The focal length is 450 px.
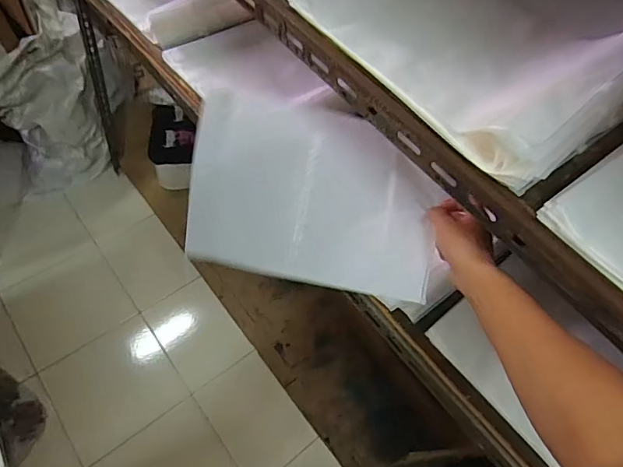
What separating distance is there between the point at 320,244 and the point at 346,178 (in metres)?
0.094

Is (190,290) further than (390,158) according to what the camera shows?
Yes

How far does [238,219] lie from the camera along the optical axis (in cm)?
62.5

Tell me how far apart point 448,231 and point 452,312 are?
0.584 feet

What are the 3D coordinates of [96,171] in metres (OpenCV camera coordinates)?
(-0.775, -0.223, 1.611)

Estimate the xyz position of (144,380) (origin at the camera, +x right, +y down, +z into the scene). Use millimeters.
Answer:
(-483, 427, 1293)

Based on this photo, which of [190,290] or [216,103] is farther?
[190,290]

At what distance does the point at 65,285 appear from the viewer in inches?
55.72

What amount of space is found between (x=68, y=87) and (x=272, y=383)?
107.7cm

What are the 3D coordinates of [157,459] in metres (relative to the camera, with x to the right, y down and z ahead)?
(-0.425, 0.625, 1.236)

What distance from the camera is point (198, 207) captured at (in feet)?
2.098

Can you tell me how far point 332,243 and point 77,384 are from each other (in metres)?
1.020

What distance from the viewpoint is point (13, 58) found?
121.1 cm

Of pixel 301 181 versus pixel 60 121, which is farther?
pixel 60 121

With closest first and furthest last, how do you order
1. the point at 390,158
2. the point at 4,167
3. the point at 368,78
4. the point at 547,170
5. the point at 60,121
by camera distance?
the point at 547,170, the point at 368,78, the point at 390,158, the point at 60,121, the point at 4,167

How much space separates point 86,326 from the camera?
4.430 feet

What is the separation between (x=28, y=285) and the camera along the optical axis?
139.4 centimetres

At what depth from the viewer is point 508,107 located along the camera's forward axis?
16.49 inches

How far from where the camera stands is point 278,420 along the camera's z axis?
1233mm

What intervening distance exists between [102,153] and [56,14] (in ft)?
1.476

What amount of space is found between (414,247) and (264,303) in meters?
0.907

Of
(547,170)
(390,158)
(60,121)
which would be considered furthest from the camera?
(60,121)

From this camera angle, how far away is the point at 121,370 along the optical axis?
1.285 metres
